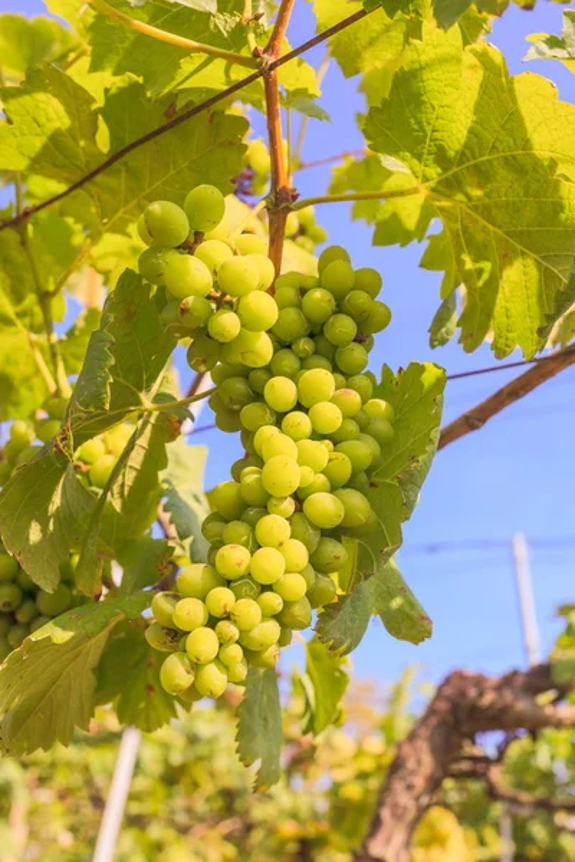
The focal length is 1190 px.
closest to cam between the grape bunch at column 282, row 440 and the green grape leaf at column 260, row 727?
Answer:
the grape bunch
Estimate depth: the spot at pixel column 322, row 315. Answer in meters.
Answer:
0.509 m
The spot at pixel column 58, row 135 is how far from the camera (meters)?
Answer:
0.617 m
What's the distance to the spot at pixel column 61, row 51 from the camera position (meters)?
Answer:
0.730 m
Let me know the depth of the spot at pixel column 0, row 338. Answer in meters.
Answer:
0.717 m
